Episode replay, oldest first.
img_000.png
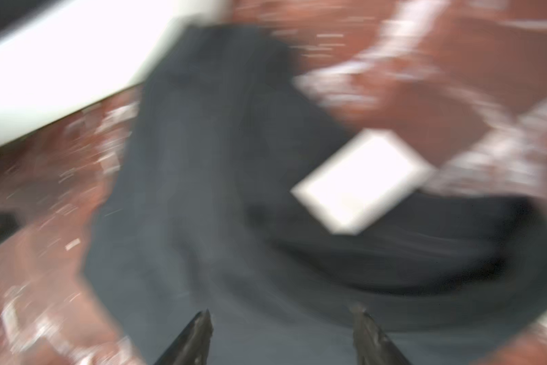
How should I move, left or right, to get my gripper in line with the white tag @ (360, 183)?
right
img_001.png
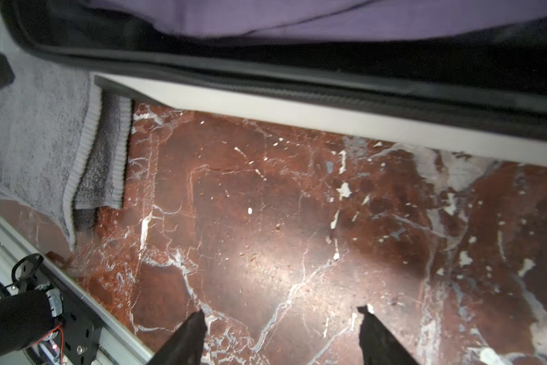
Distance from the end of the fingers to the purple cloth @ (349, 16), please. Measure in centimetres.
15.0 cm
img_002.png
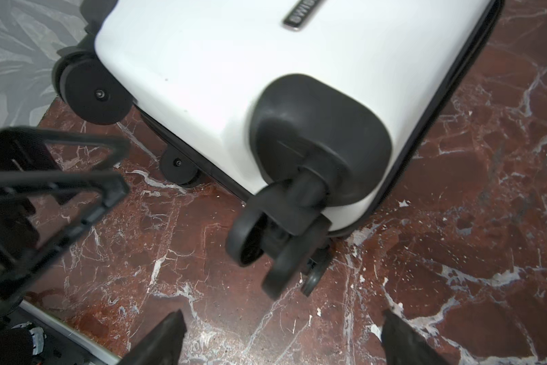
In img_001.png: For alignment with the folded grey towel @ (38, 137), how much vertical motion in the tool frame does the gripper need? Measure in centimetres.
1.1 cm up
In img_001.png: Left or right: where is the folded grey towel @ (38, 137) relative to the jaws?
left
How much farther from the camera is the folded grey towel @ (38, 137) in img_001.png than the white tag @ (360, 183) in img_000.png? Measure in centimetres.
19.0 cm
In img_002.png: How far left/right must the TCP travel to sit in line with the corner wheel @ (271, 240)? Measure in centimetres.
0.3 cm to the left
